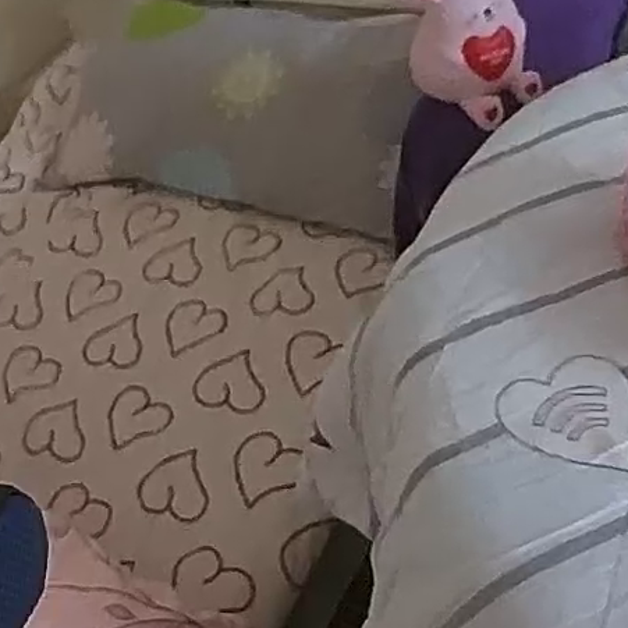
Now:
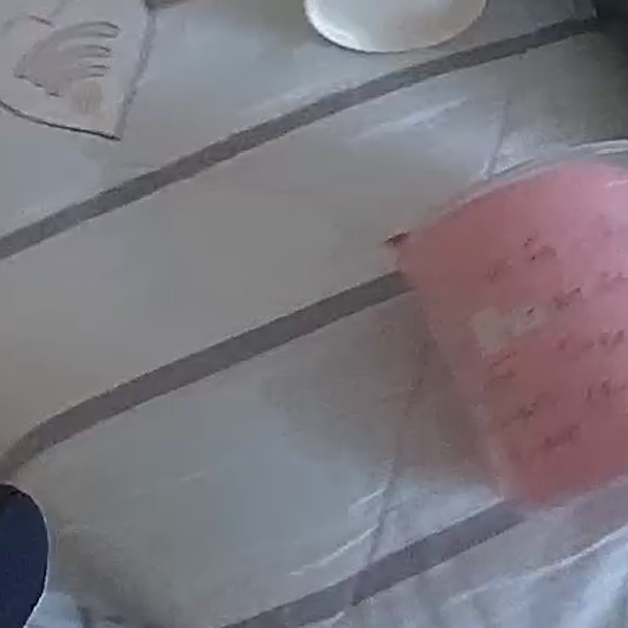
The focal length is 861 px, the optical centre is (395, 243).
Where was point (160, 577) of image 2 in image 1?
out of view
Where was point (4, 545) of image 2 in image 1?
on the gripper
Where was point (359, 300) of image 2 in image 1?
out of view
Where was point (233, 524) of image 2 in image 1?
out of view
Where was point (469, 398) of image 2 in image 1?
out of view
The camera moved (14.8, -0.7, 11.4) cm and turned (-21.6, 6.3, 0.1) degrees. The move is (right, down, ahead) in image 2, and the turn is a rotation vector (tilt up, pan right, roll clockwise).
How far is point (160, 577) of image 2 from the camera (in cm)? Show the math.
Same point in image 1: out of view, so can't triangulate
Depth by eye ~ 20.7 cm
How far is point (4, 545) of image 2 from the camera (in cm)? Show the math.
Same point in image 1: it moves with the camera, so can't triangulate
Depth by eye ~ 9.6 cm
